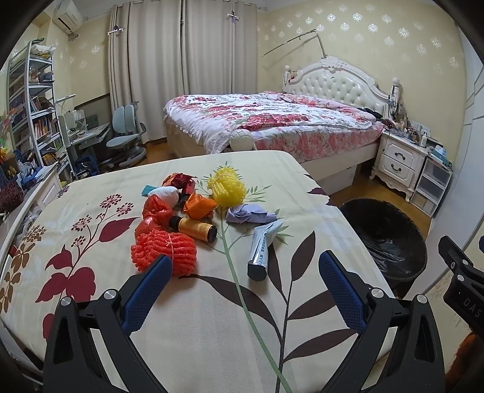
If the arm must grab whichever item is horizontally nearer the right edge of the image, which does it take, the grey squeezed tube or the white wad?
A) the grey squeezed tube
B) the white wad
A) the grey squeezed tube

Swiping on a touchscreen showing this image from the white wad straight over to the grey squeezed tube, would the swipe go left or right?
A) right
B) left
A) right

